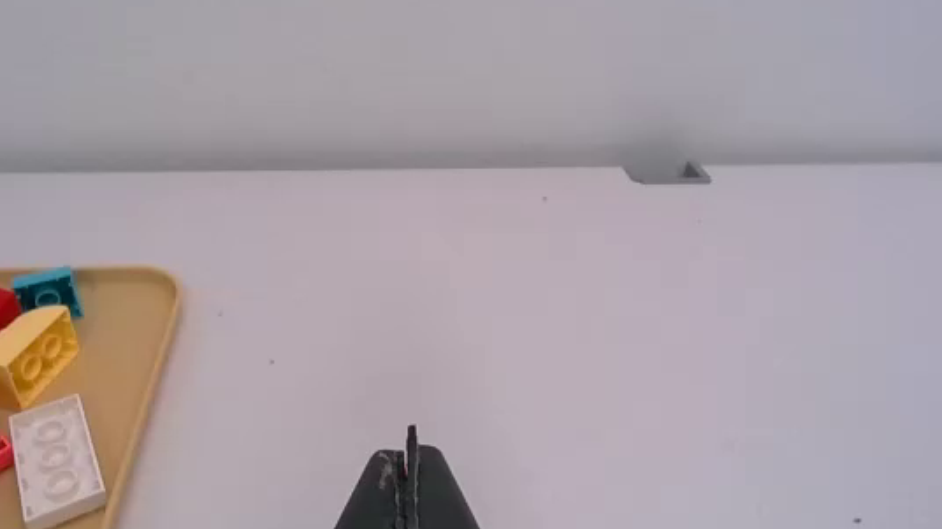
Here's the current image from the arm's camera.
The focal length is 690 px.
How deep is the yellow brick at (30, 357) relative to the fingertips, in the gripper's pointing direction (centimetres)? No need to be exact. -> 21
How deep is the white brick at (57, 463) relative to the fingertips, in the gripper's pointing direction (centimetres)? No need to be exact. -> 16
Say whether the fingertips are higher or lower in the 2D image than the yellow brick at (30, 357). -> lower
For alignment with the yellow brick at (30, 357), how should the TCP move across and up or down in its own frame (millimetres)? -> left 183; down 131
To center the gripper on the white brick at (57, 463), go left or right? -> left
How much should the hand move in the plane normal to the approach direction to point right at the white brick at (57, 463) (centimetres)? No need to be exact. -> left 15; down 15
